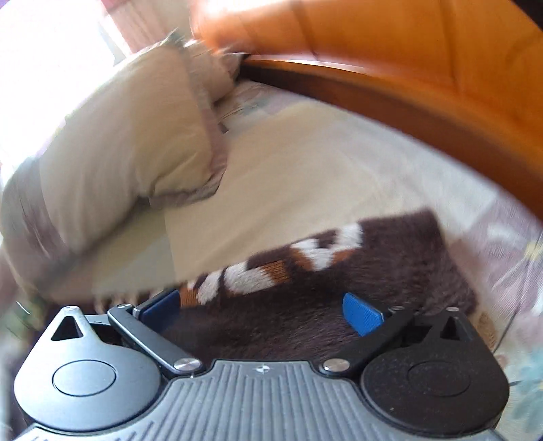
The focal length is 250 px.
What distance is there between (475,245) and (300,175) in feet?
0.630

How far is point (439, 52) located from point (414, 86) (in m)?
0.055

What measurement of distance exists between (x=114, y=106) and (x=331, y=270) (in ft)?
1.276

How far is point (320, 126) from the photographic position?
318 millimetres

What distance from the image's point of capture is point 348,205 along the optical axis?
0.717 feet

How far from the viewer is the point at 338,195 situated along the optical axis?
0.759 ft

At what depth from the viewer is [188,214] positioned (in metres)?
0.316

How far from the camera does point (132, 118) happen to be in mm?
318

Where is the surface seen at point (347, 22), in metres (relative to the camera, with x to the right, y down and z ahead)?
(0.116, -0.282, 0.243)

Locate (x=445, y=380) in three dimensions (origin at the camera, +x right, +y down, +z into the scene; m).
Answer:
(0.043, 0.036, 0.040)

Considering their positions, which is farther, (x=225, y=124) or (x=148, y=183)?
(x=225, y=124)

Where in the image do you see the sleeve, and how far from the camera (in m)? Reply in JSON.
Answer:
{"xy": [390, 258], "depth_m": 0.151}

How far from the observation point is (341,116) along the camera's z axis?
0.316 metres

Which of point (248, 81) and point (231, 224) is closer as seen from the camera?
point (231, 224)

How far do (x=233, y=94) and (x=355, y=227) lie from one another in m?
0.535

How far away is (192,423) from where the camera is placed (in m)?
0.035

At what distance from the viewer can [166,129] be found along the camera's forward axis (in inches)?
12.91
